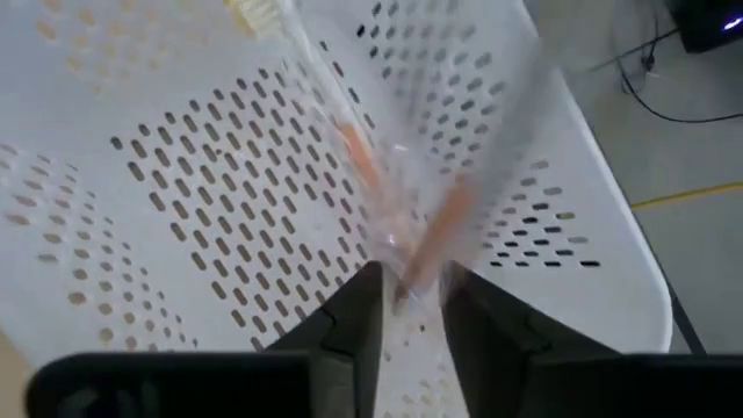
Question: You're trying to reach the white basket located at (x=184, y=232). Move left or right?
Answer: Left.

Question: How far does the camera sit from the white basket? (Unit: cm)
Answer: 15.3cm.

